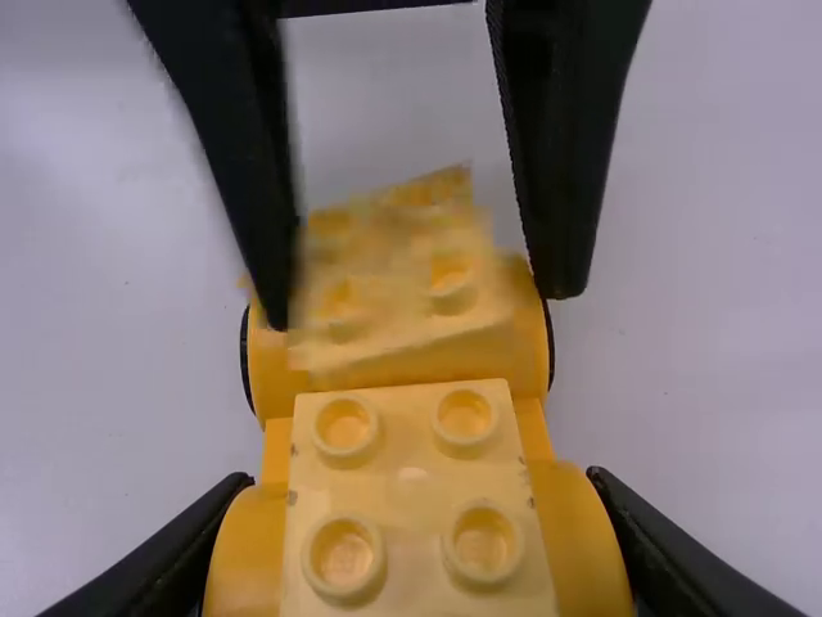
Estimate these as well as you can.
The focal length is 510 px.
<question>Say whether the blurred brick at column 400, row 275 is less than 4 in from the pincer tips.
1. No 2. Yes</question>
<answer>2</answer>
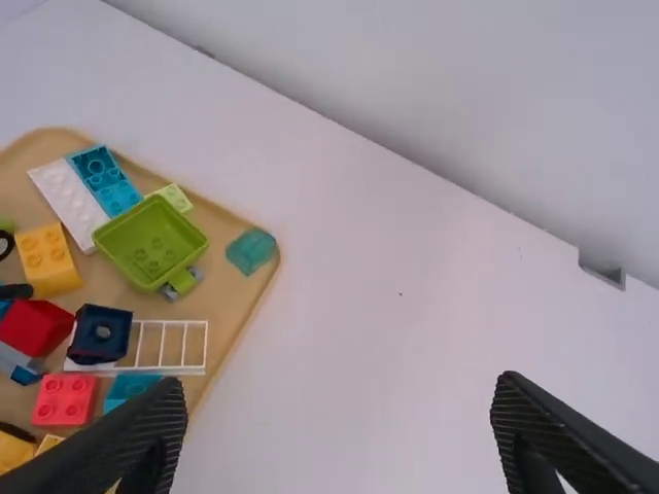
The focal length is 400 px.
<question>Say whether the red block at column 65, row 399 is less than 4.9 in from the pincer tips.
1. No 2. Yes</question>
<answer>1</answer>
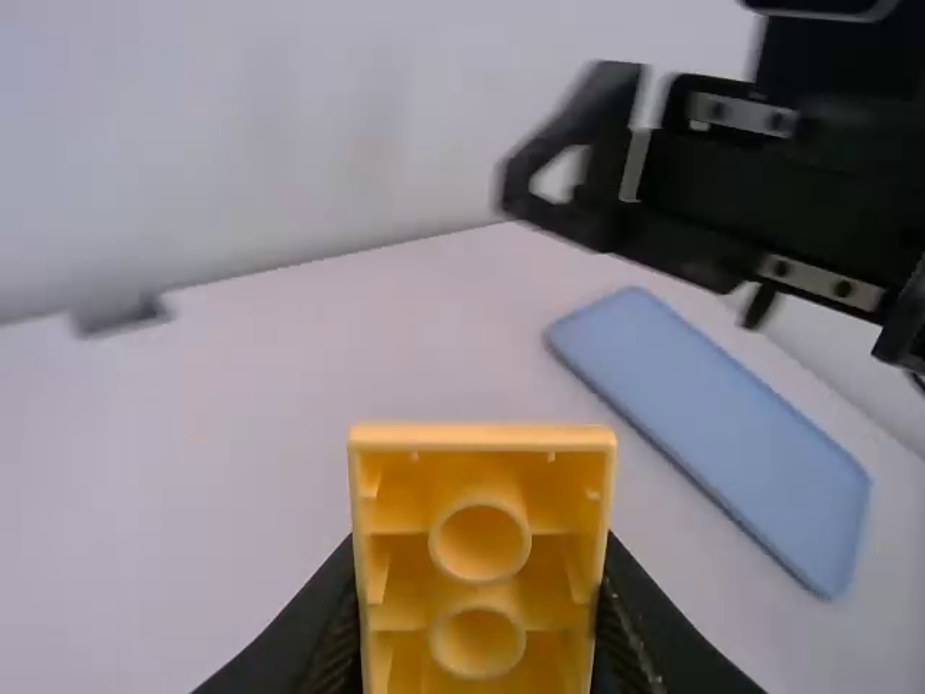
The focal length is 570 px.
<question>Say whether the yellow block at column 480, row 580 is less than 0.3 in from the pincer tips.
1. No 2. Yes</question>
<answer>1</answer>
